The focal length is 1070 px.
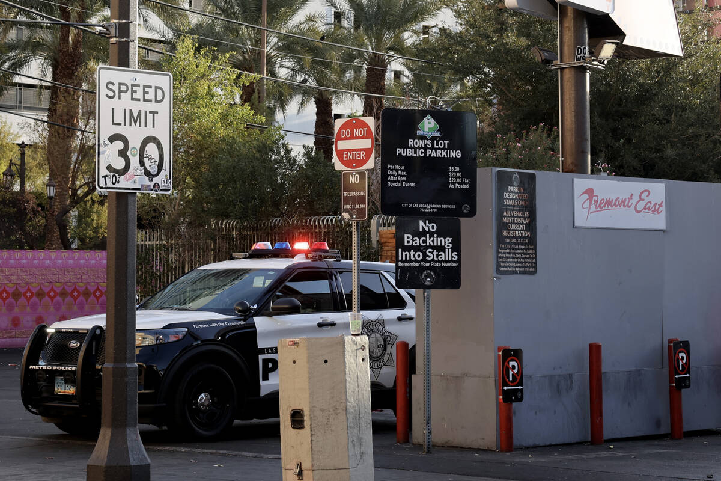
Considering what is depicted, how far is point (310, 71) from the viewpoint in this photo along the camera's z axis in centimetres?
4031

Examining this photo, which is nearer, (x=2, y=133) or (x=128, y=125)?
(x=128, y=125)

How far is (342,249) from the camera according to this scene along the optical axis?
2169 cm

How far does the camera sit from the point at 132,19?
8234mm

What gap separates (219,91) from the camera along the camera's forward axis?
37719mm

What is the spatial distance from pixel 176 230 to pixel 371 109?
1795cm

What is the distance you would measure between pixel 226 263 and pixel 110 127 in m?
4.71

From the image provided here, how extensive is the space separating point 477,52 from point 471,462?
848 inches

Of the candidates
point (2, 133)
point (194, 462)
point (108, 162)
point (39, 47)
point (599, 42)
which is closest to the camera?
point (108, 162)

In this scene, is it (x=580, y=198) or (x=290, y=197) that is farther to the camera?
(x=290, y=197)

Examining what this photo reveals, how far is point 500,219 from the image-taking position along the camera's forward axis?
1038 centimetres

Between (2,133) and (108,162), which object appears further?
(2,133)

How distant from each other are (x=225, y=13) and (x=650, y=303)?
101 feet

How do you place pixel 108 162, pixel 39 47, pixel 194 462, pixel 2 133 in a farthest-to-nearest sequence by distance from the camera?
pixel 2 133 → pixel 39 47 → pixel 194 462 → pixel 108 162

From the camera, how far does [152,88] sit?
8.16 metres

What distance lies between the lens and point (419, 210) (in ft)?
33.3

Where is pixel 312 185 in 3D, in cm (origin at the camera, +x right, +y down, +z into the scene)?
(-112, -127, 2481)

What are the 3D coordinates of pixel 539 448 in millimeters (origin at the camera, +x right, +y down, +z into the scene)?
(1734, 2019, 10391)

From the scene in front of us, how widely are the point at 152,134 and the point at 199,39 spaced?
31793 mm

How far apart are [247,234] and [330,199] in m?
2.12

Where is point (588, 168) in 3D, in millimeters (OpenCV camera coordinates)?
(2652, -835, 12461)

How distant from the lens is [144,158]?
8.09 meters

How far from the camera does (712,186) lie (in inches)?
479
